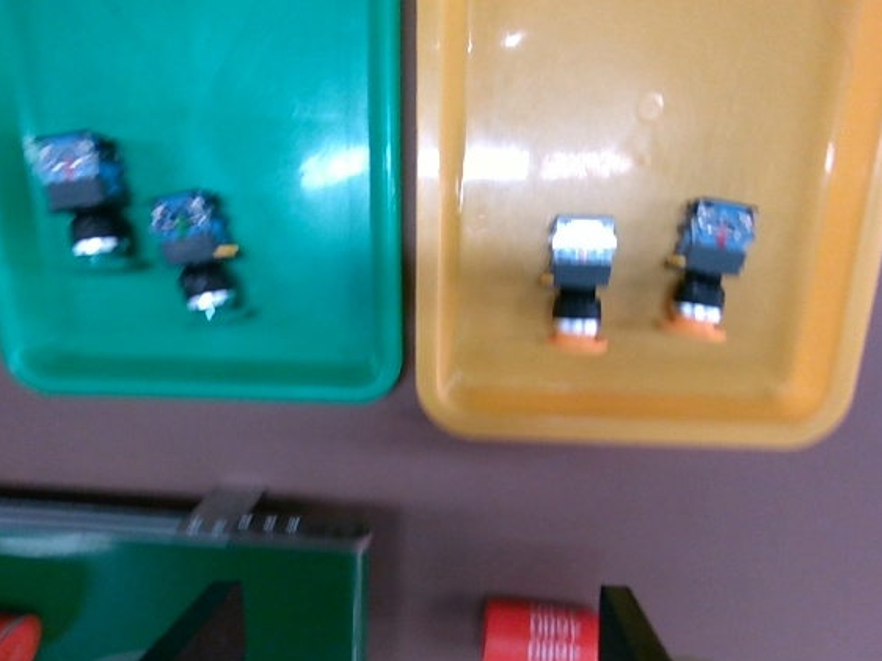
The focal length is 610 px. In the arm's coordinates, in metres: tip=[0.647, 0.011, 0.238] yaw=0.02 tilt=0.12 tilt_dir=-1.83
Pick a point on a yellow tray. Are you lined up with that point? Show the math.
Yellow tray: at (622, 109)
Where the gripper would land: (457, 392)
Gap right in the picture ≈ 0.097 m
Gap up in the picture ≈ 0.168 m
Picture right, in the arm's axes = (cos(yaw), sin(yaw)) = (cos(0.02), sin(0.02)) = (1.000, 0.020)
Picture up, in the arm's axes = (-sin(yaw), cos(yaw)) = (-0.020, 1.000)
Move = gap right × picture right + gap up × picture up = 0.097 × (1.000, 0.020) + 0.168 × (-0.020, 1.000) = (0.094, 0.170) m
New position = tip + move = (0.647, 0.011) + (0.094, 0.170) = (0.741, 0.181) m
Length of the move = √(0.094² + 0.170²) = 0.194 m
Lined up (within 0.02 m)? 0.194 ≥ 0.02, so no
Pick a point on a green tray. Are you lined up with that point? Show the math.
Green tray: at (262, 102)
Where the gripper would land: (457, 392)
Gap right in the picture ≈ -0.114 m
Gap up in the picture ≈ 0.174 m
Picture right, in the arm's axes = (cos(yaw), sin(yaw)) = (cos(0.02), sin(0.02)) = (1.000, 0.020)
Picture up, in the arm's axes = (-sin(yaw), cos(yaw)) = (-0.020, 1.000)
Move = gap right × picture right + gap up × picture up = -0.114 × (1.000, 0.020) + 0.174 × (-0.020, 1.000) = (-0.117, 0.172) m
New position = tip + move = (0.647, 0.011) + (-0.117, 0.172) = (0.530, 0.183) m
Length of the move = √((-0.117)² + 0.172²) = 0.208 m
Lined up (within 0.02 m)? 0.208 ≥ 0.02, so no
